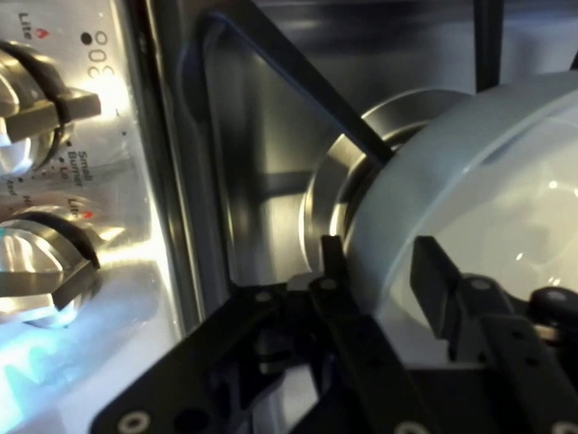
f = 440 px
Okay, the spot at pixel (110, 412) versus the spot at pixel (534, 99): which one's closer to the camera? The spot at pixel (110, 412)
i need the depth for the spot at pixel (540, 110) 12.3cm
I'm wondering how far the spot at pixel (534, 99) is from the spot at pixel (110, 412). 13.6cm
